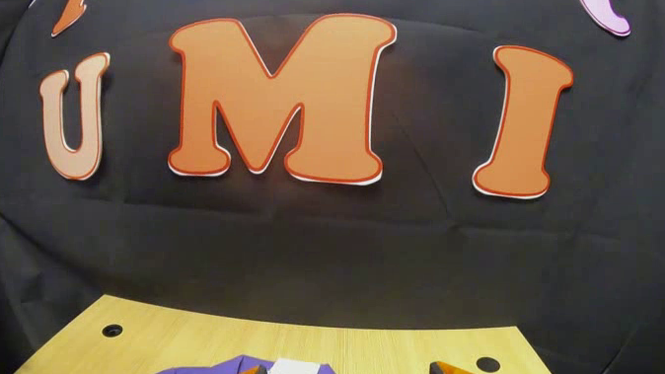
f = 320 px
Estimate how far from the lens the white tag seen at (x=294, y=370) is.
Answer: 469 millimetres
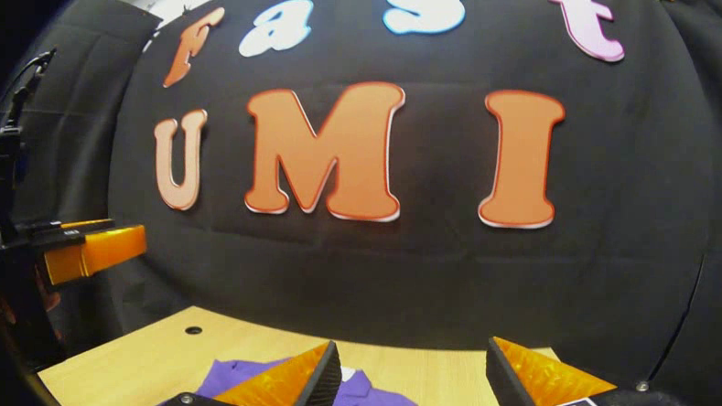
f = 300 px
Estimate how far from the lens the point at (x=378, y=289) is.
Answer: 623 millimetres
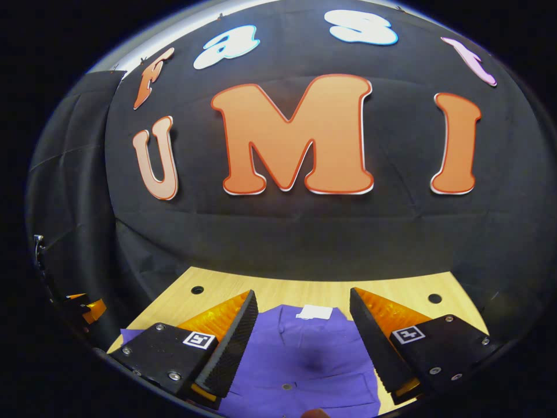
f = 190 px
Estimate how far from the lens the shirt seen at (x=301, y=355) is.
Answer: 297 millimetres
